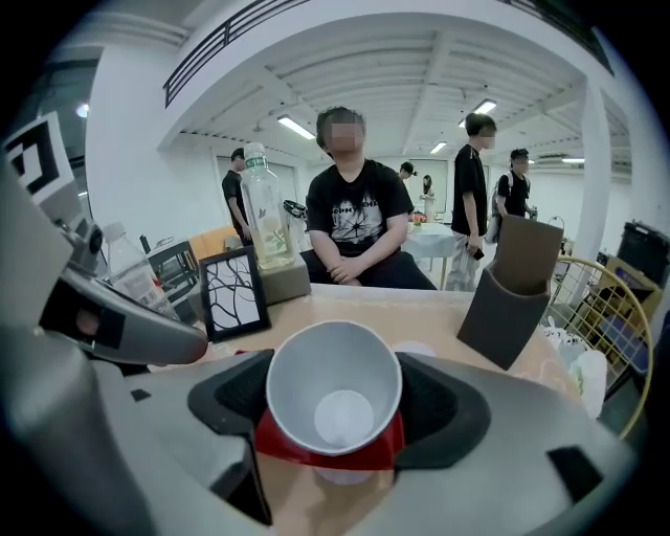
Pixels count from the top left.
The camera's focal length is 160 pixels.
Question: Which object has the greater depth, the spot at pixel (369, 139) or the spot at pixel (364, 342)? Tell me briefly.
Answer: The spot at pixel (369, 139), I'd say.

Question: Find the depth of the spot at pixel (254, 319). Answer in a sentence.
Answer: I'd estimate 23.3 centimetres.

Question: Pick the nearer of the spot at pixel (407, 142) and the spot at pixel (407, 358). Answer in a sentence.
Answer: The closer one is the spot at pixel (407, 358).

